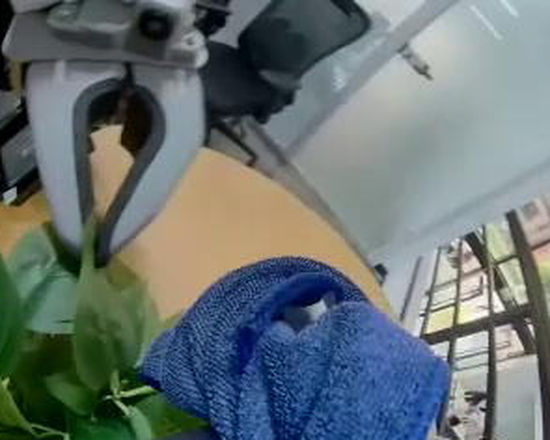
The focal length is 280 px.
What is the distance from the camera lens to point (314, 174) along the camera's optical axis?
6.497ft

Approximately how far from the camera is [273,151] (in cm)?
196.6

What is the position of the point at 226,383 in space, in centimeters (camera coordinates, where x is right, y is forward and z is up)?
(-1.5, 7.1, -4.6)

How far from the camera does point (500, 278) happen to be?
4374mm

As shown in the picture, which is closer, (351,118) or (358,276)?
(358,276)

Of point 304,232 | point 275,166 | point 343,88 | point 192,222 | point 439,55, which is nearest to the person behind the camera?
point 192,222

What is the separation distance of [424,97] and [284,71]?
74.6 cm

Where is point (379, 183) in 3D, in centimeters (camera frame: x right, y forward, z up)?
(66.1, 175.2, 24.9)

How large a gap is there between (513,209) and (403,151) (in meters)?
0.728

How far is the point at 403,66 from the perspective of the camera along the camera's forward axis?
1.364 m

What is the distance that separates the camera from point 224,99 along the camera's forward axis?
3.762 ft

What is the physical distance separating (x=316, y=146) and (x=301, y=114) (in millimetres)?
226

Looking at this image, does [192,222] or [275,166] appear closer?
[192,222]

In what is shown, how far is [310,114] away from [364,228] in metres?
0.862

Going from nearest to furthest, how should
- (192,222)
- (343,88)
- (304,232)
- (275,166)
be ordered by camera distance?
(192,222)
(304,232)
(343,88)
(275,166)

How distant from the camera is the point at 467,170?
54.79 inches

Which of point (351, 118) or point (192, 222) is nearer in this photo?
point (192, 222)

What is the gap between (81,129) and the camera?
13.0 cm

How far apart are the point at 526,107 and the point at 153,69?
5.485ft

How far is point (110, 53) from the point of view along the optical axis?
0.138 m

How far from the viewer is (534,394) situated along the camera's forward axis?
3.864 metres

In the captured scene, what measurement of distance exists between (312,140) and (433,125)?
2.484ft

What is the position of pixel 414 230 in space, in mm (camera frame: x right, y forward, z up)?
(926, 1748, -43)
